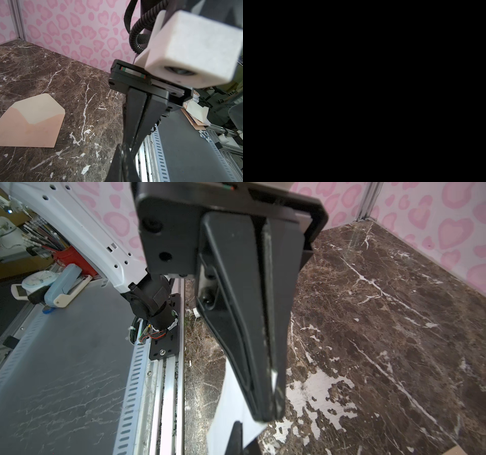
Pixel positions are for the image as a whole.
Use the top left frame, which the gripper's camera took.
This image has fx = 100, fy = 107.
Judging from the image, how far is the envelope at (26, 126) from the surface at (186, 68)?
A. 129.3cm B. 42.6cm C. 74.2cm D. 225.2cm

B. 42.6cm

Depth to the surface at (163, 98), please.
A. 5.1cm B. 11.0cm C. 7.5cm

B. 11.0cm

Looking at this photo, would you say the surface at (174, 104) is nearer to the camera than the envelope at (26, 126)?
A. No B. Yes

B. Yes

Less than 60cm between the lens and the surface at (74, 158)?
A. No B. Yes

B. Yes

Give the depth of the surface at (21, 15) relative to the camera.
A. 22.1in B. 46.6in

A. 22.1in

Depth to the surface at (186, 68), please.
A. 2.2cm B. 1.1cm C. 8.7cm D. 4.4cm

D. 4.4cm

